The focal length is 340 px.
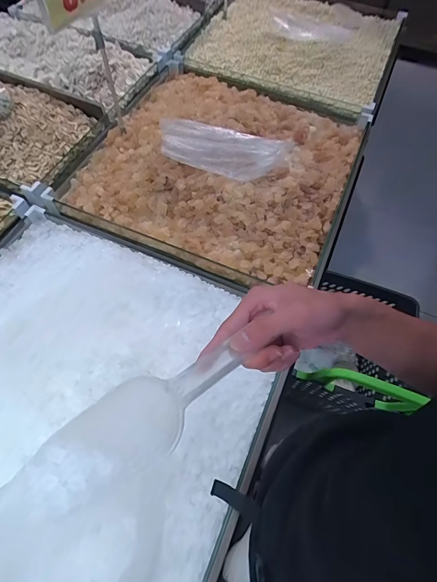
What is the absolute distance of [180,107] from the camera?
110.9 cm

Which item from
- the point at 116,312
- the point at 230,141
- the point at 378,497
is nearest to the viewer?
the point at 378,497

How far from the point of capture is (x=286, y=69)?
1.258m

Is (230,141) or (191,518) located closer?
(191,518)

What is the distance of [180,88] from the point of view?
1.187 meters

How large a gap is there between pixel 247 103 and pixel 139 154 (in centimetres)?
43.8

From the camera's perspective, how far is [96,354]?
63.1cm

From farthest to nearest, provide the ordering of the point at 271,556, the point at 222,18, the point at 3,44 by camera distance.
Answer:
1. the point at 222,18
2. the point at 3,44
3. the point at 271,556

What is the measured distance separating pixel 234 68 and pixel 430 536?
1390mm

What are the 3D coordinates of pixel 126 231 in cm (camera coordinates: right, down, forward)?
(-24.1, -15.5, 89.0)

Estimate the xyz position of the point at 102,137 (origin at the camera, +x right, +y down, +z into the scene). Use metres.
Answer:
(-0.358, -0.476, 1.050)

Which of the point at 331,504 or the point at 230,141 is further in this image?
the point at 230,141

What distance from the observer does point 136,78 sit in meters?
1.179

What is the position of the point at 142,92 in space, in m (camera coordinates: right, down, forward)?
(-0.263, -0.685, 1.168)

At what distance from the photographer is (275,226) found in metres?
0.917

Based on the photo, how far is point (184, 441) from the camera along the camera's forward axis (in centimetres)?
63.5

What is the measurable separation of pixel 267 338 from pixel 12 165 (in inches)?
40.17

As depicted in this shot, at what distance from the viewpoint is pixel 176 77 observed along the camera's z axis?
121.3 centimetres

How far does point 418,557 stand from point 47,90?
1391 millimetres

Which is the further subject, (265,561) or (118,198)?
(118,198)

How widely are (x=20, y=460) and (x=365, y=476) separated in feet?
1.649

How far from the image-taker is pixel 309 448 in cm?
46.1

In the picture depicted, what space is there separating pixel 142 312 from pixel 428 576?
1.987ft
